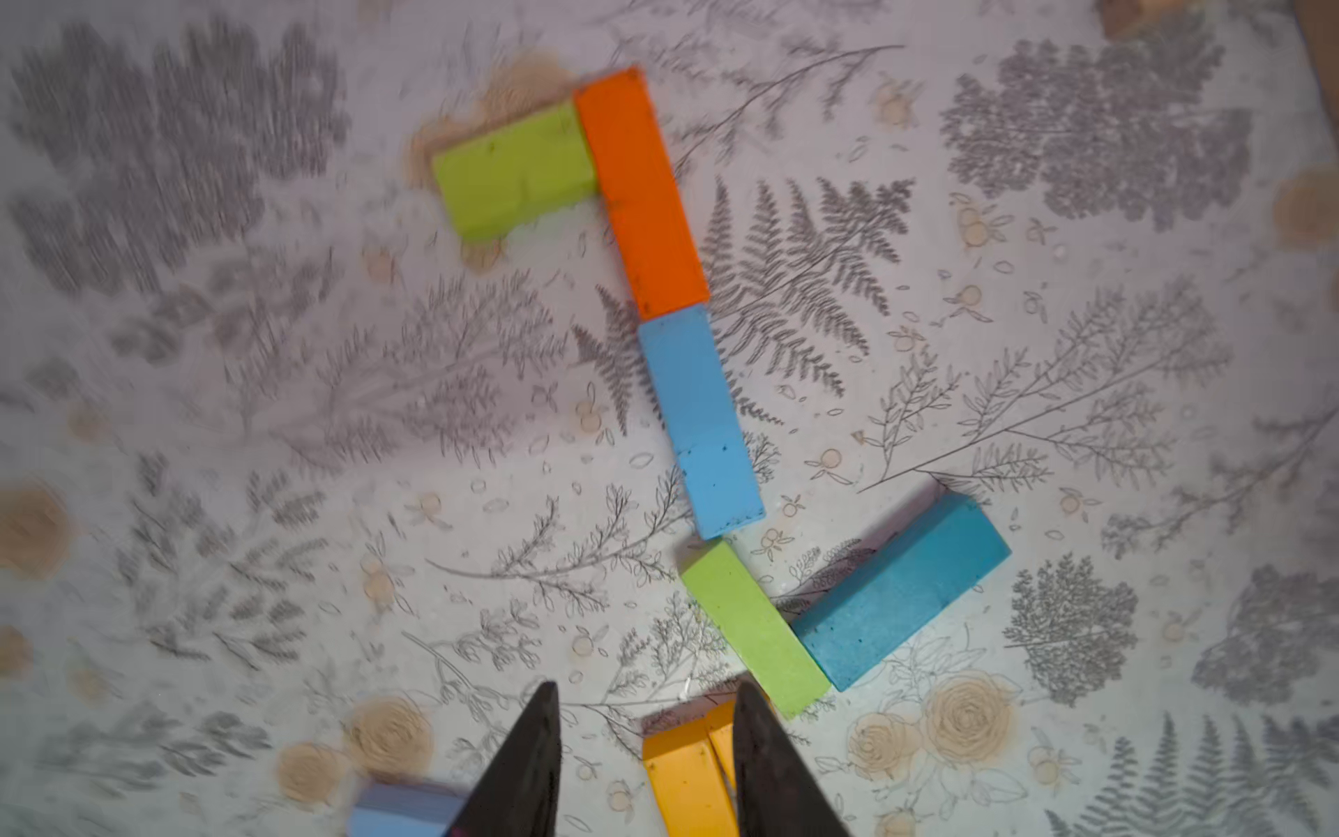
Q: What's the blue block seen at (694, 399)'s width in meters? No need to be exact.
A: Approximately 0.03 meters.
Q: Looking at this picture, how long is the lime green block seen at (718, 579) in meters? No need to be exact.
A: Approximately 0.08 meters.
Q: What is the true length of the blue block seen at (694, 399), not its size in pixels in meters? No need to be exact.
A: Approximately 0.09 meters.
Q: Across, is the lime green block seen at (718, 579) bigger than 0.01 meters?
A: Yes.
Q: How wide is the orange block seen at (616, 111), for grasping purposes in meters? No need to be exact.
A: Approximately 0.03 meters.
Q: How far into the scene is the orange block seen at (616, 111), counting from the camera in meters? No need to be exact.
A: Approximately 0.18 meters.
